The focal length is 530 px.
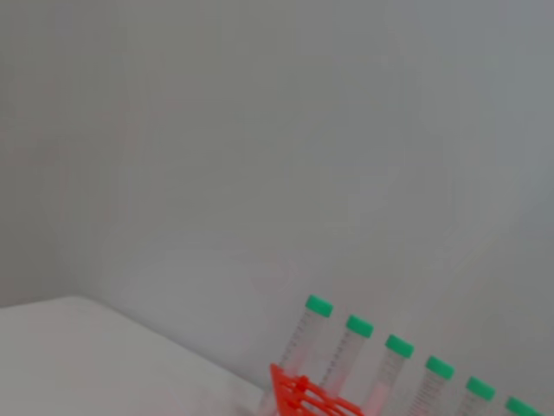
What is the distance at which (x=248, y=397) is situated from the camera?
0.483 m

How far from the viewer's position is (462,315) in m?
0.518

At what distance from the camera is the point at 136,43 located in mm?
532

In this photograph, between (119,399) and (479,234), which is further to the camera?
(479,234)

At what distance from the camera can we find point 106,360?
421 mm

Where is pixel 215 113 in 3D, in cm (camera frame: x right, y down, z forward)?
(-5.6, -9.7, 53.0)

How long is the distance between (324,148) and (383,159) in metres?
0.058

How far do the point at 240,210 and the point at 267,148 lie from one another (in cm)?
6.8

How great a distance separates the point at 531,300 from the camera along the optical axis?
1.680ft

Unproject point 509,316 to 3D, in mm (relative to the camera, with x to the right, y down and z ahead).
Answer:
(230, 103, 515)

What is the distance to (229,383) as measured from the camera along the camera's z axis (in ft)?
1.630

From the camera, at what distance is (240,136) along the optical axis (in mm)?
529

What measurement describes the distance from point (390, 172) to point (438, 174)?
0.045m

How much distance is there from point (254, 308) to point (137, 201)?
16.2cm

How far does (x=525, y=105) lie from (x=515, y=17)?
0.082m

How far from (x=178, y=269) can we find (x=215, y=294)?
4.6 cm

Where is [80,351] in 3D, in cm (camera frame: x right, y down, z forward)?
(-14.9, 11.0, 41.6)

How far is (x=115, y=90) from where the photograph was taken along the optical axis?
53.8 cm

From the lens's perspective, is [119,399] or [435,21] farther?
[435,21]

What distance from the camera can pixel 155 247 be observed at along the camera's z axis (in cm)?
54.2
